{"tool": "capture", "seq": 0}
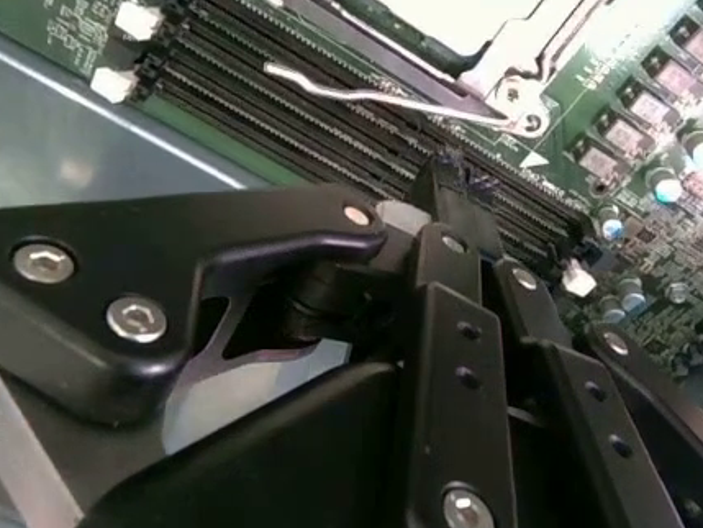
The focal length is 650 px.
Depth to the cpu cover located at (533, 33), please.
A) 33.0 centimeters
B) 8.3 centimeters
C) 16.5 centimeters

C) 16.5 centimeters

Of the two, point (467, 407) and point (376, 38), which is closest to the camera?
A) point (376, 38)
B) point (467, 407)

B) point (467, 407)

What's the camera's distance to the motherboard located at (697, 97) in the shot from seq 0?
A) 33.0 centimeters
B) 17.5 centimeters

B) 17.5 centimeters

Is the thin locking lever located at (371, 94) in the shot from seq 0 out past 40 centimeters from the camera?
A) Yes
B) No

B) No

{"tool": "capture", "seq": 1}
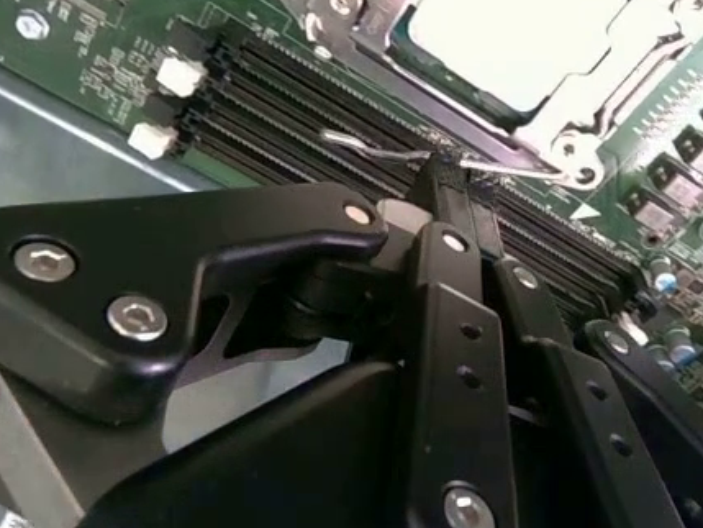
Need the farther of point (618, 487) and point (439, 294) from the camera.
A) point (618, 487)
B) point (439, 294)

B) point (439, 294)

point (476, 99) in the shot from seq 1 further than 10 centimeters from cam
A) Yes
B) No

A) Yes

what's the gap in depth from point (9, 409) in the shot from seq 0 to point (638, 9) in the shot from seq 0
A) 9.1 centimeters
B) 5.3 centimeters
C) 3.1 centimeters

A) 9.1 centimeters

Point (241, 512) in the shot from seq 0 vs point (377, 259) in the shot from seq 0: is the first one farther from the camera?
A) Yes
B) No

B) No

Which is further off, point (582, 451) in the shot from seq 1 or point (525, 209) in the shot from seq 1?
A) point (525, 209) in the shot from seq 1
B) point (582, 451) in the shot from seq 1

A) point (525, 209) in the shot from seq 1

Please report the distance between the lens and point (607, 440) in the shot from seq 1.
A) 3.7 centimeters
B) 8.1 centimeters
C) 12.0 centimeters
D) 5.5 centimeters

B) 8.1 centimeters

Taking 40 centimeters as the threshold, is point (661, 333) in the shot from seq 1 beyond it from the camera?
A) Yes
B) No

B) No

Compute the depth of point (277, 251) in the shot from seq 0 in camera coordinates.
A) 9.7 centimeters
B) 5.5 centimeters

A) 9.7 centimeters

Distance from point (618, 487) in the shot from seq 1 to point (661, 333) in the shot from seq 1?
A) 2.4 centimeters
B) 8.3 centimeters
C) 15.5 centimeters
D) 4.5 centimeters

C) 15.5 centimeters

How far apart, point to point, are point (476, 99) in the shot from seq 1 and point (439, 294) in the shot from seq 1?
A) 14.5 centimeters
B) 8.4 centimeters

B) 8.4 centimeters

